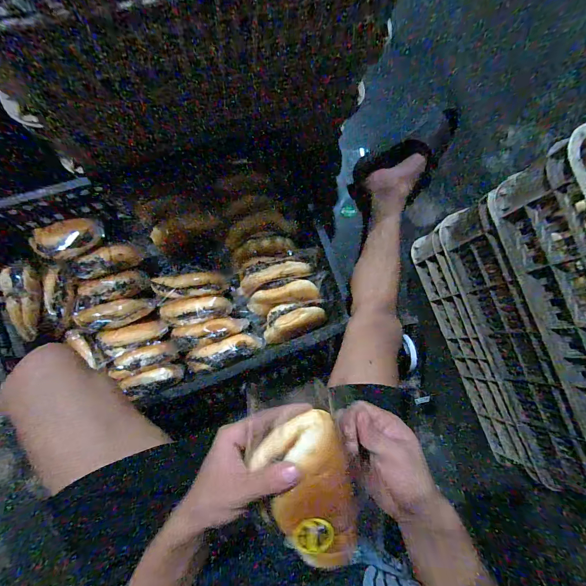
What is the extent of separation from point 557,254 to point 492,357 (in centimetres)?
25.9

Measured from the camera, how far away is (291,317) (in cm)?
65.2

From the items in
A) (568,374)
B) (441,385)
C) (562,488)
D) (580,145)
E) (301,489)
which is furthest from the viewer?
(441,385)

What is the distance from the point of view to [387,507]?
10.55 inches

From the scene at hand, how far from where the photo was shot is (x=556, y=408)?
1.801 feet

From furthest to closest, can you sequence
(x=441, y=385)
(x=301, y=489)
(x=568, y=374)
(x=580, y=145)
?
(x=441, y=385)
(x=568, y=374)
(x=580, y=145)
(x=301, y=489)

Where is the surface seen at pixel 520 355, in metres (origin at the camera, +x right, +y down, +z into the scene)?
(0.423, 0.121, 0.587)

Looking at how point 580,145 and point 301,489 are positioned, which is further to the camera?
point 580,145

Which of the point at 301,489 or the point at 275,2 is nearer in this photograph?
the point at 301,489

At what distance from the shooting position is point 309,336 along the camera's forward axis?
0.620m

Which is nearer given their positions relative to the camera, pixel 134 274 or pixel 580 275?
pixel 580 275

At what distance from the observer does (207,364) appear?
0.602 m

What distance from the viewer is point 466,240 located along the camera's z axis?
647 millimetres

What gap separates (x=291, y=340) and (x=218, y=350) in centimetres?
14.4

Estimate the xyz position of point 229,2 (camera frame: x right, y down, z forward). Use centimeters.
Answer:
(-8.0, -35.6, 43.5)

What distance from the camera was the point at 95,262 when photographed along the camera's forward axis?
24.86 inches

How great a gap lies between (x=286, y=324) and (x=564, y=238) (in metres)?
0.460

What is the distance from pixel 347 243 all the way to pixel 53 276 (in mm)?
614

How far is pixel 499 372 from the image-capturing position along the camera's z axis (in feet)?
2.133

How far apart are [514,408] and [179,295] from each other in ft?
2.359

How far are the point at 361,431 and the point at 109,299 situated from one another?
54.9cm

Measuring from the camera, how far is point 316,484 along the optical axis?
0.231 m

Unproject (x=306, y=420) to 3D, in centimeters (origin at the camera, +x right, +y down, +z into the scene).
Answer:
(1.0, 10.2, 24.3)
